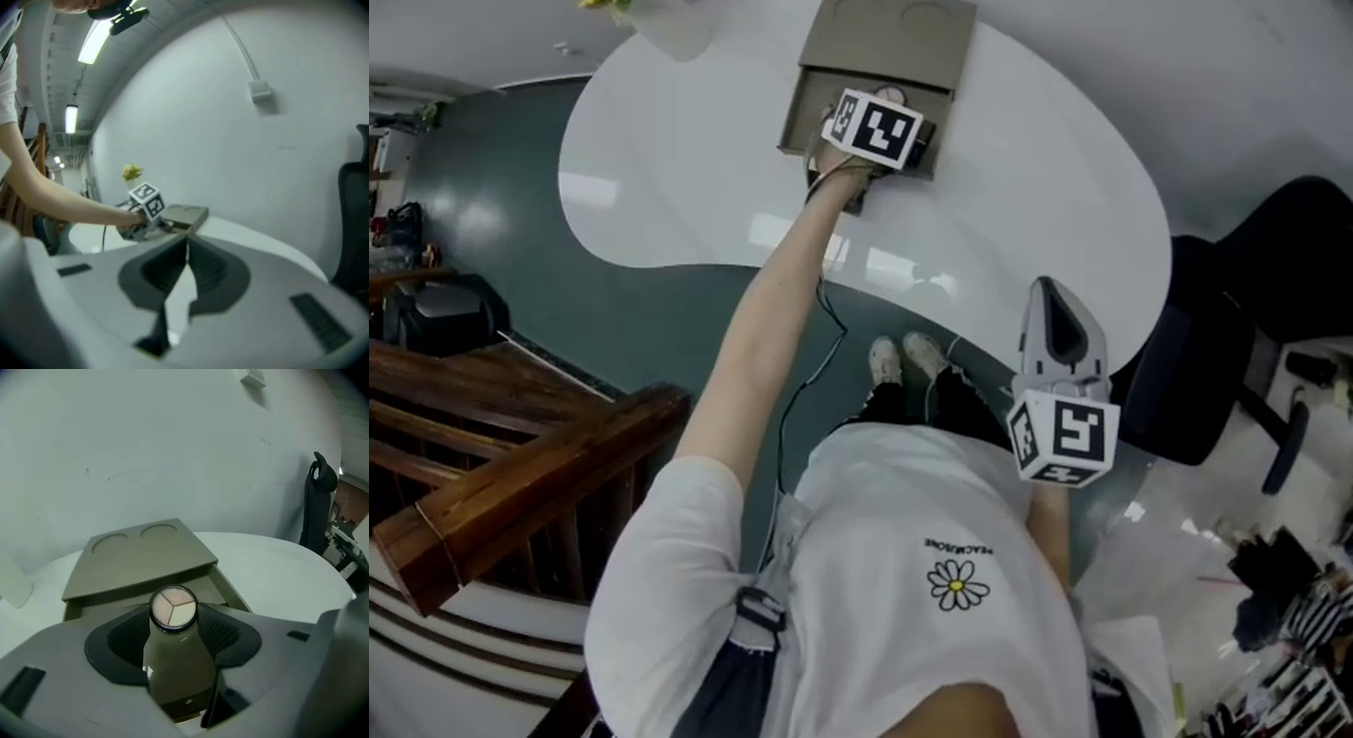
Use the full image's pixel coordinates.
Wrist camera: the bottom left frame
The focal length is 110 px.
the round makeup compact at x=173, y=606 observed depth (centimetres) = 9.6
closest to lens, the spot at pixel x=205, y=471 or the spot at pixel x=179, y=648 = spot at pixel x=179, y=648
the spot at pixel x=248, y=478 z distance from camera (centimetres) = 31.4
